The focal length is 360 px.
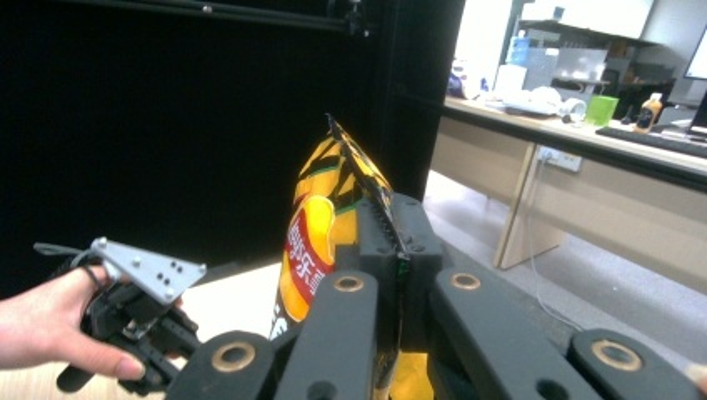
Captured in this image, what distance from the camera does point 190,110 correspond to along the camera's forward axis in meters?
1.128

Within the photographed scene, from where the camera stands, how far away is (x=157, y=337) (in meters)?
0.327

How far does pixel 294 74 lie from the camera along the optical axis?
1274mm

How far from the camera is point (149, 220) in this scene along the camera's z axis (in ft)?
3.922

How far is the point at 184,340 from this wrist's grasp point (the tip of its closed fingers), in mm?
305

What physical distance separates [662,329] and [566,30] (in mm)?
4241

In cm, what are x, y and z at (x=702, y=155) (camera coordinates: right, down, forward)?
(117.8, -15.1, 121.5)

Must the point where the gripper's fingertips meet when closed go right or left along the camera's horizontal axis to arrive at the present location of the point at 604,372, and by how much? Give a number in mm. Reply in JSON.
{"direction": "right", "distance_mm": 27}

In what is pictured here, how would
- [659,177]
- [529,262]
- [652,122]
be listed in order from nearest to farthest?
1. [659,177]
2. [652,122]
3. [529,262]

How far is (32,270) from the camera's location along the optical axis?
106.6 centimetres

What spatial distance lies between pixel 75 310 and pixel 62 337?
0.065 ft

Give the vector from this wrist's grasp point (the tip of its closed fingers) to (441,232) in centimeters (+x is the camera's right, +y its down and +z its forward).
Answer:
(50.7, 18.1, 202.1)

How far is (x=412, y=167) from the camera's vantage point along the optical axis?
149.2cm

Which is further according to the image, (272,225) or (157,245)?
(272,225)

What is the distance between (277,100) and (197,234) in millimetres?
562

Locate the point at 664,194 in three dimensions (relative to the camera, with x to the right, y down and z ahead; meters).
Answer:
(1.091, -0.023, 1.261)

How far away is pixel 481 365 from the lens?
53 mm

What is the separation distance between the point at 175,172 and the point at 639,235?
167.2cm

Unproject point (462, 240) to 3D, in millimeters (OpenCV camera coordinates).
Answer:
(626, 230, 2073)

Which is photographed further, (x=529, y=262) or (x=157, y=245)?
(x=529, y=262)

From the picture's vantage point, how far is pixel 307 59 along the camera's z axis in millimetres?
1278

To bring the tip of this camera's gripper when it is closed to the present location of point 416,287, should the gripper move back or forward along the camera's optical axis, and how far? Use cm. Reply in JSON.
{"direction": "back", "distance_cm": 3.1}

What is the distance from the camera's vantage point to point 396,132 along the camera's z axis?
1.521m

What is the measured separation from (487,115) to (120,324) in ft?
4.074

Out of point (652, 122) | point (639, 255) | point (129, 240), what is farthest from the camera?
point (652, 122)

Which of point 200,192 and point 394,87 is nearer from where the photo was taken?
point 200,192

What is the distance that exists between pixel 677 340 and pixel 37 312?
2038 millimetres
